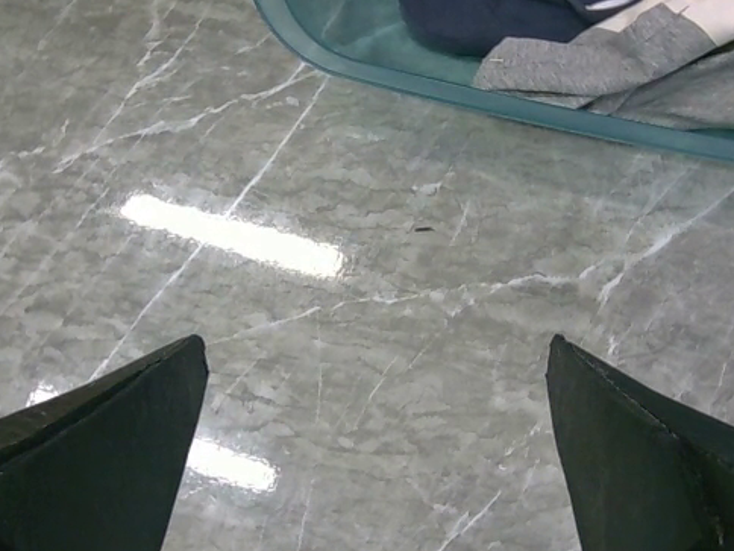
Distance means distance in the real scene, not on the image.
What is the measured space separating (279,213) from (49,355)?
17.2 centimetres

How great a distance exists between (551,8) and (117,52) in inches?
11.17

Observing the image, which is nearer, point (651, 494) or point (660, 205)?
point (651, 494)

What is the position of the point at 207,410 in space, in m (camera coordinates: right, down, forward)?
(-0.097, 0.082, 0.366)

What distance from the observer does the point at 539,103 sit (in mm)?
292

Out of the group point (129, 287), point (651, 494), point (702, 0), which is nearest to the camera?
point (651, 494)

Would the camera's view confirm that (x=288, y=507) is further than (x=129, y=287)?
No

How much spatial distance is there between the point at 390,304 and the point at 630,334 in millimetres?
142

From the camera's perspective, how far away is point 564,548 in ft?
1.080

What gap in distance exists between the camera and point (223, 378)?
1.205 ft

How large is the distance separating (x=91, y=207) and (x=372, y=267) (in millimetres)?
189

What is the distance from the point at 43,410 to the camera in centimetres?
9.9

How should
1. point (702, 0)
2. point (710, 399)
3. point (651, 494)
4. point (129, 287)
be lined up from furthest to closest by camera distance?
point (129, 287), point (710, 399), point (702, 0), point (651, 494)

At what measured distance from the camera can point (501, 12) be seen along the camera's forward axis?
359 millimetres

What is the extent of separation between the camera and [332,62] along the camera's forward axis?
0.306 metres

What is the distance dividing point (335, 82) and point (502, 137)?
0.112m

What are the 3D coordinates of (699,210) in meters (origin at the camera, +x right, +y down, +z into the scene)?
(0.198, -0.039, 0.344)

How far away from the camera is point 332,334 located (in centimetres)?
36.2

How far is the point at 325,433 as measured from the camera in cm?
35.5

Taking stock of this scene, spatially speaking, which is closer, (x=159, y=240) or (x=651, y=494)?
(x=651, y=494)

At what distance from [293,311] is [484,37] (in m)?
0.204

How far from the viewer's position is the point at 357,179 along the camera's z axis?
0.374m

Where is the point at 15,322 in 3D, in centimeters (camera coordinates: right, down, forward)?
(-22.5, 3.0, 39.0)
